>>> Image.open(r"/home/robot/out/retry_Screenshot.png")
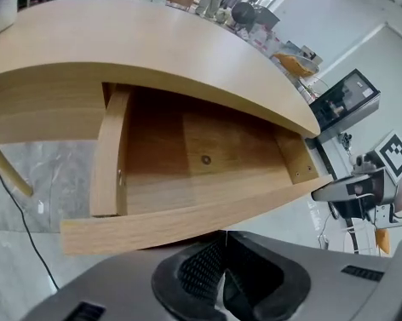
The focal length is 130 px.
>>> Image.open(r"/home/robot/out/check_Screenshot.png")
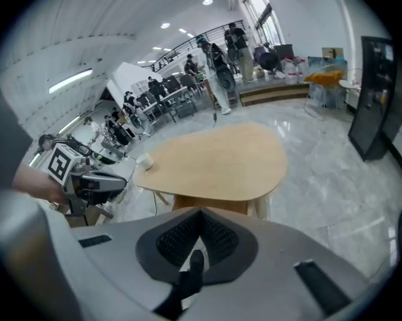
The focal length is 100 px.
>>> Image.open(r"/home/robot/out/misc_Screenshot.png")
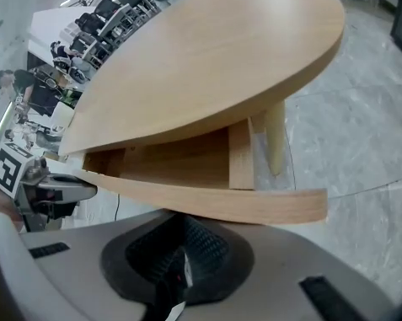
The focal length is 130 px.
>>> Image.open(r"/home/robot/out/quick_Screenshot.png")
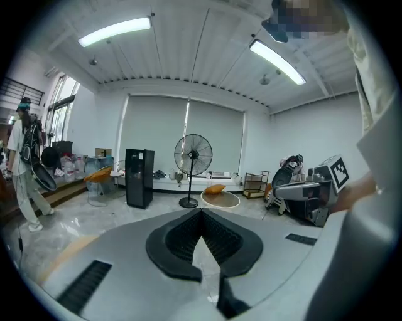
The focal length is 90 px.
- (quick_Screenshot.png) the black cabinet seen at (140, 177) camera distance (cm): 146.0
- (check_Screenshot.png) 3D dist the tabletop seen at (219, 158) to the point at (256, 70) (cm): 411.0
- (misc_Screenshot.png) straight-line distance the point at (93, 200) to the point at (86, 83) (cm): 278.7
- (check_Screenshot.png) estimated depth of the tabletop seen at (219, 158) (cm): 48.6
